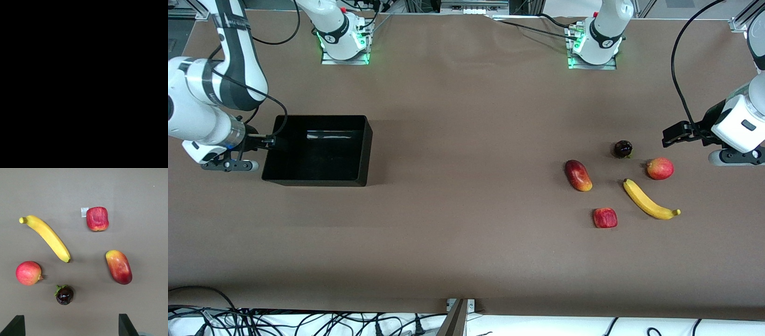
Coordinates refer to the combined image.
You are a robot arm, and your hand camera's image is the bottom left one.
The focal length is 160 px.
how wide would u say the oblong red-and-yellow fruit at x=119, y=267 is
Roughly 6.4 centimetres.
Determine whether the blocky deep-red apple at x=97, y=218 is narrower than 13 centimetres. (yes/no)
Yes.
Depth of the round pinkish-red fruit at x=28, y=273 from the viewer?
Roughly 49.0 centimetres.
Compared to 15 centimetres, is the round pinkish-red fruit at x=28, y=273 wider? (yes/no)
No.
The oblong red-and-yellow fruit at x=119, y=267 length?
Roughly 11.5 centimetres.
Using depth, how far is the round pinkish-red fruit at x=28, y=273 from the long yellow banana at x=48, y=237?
Roughly 12.6 centimetres.
